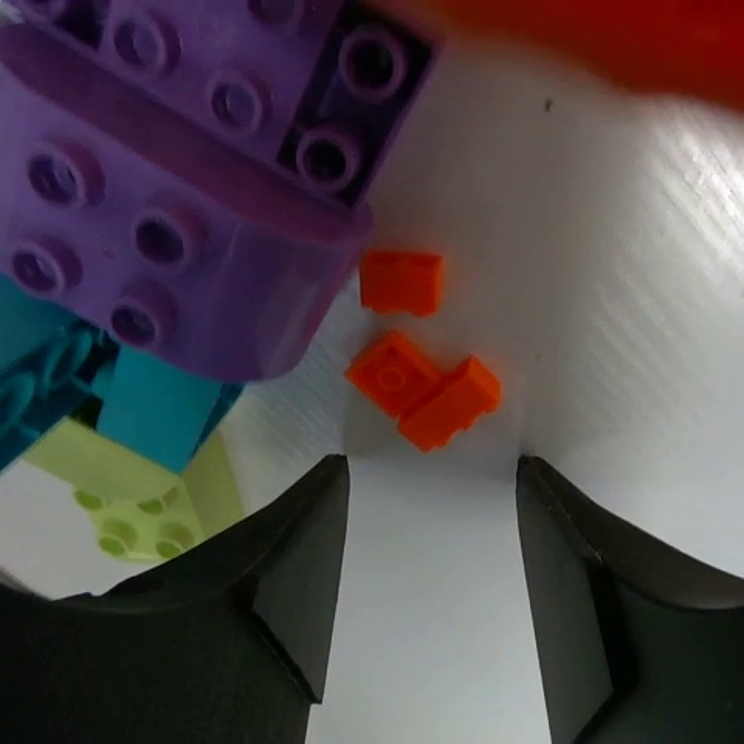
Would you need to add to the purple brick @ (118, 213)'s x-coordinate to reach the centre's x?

yes

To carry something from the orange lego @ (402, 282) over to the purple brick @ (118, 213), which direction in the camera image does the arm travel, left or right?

left

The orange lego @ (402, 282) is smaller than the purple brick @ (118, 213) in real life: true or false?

true

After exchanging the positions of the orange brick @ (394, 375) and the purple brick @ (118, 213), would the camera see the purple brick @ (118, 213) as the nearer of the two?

no

